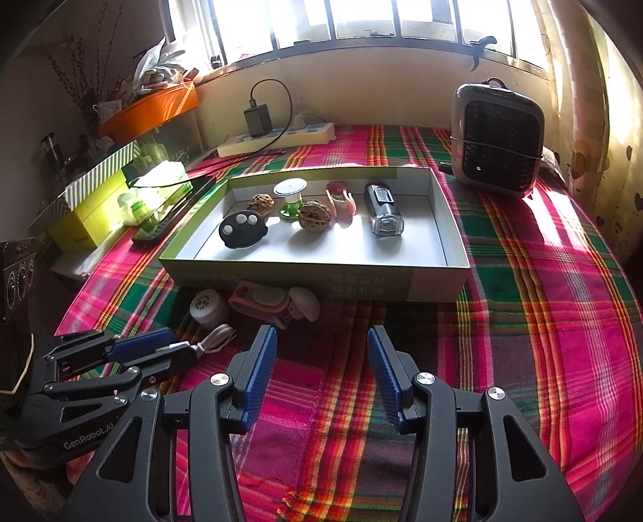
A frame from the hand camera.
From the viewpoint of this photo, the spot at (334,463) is 3.9in away.
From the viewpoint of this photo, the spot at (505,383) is 4.3in away.
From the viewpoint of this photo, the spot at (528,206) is 8.6in away.
